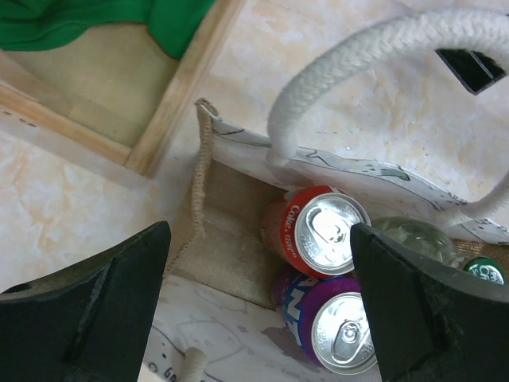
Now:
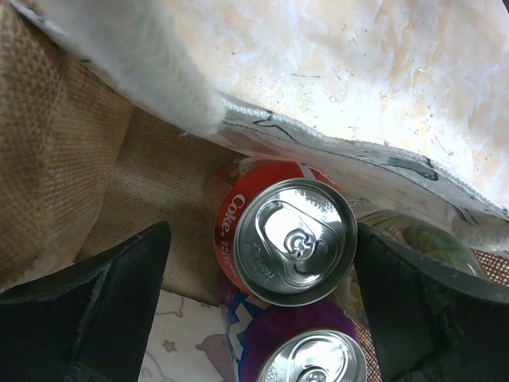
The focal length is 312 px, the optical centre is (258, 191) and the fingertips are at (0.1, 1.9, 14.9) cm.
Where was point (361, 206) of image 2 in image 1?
[372, 216]
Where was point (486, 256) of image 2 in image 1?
[464, 243]
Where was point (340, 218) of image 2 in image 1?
[358, 217]
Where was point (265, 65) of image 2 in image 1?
[298, 128]
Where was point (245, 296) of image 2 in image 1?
[298, 282]
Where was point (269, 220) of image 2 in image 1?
[314, 219]
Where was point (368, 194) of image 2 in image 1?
[379, 210]
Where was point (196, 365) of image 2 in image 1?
[262, 342]
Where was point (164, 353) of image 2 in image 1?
[239, 332]
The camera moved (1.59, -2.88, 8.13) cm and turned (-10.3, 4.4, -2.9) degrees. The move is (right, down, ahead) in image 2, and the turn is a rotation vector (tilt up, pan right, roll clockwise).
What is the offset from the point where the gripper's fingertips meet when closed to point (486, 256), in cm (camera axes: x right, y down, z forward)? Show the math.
Match in image 1: (464, 243)
Lens distortion: small
With the camera's turn undone = (464, 243) rotated by (10.3, -4.4, 2.9) degrees = (427, 195)
Disparity in y = 195 − 256 = -61 px
Pixels from centre = 195 − 191 = 4 px
Depth = (focal length × move down − pixels from centre × move ahead) ÷ disparity = (312 × (-2.88) − 4 × 8.13) ÷ (-61) = (-898.56 − 32.52) ÷ (-61) = -931.08 ÷ (-61) = 15.3 cm
Right of the camera = (x − centre x) × depth ÷ focal length = (486 − 258) × 15.3 ÷ 312 = 11.2 cm
Down from the camera = (y − centre y) × depth ÷ focal length = (256 − 191) × 15.3 ÷ 312 = 3.2 cm
From the fingertips = (right, down, depth) − fingertips = (11.2, 3.2, 15.3) − (0.1, 1.9, 14.9) = (11.1, 1.3, 0.4) cm
Between the fingers? no
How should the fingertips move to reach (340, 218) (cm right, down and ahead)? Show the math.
Match in image 1: (358, 217)
Lens distortion: small
With the camera's turn undone = (358, 217) rotated by (10.3, -4.4, 2.9) degrees = (332, 165)
Disparity in y = 165 − 218 = -53 px
Pixels from centre = 165 − 191 = -26 px
Depth = (focal length × move down − pixels from centre × move ahead) ÷ disparity = (312 × (-2.88) − (-26) × 8.13) ÷ (-53) = (-898.56 − (-211.38)) ÷ (-53) = -687.18 ÷ (-53) = 13.0 cm
Right of the camera = (x − centre x) × depth ÷ focal length = (340 − 258) × 13.0 ÷ 312 = 3.4 cm
Down from the camera = (y − centre y) × depth ÷ focal length = (218 − 191) × 13.0 ÷ 312 = 1.1 cm
From the fingertips = (right, down, depth) − fingertips = (3.4, 1.1, 13.0) − (0.1, 1.9, 14.9) = (3.3, -0.8, -1.9) cm
Between the fingers? no
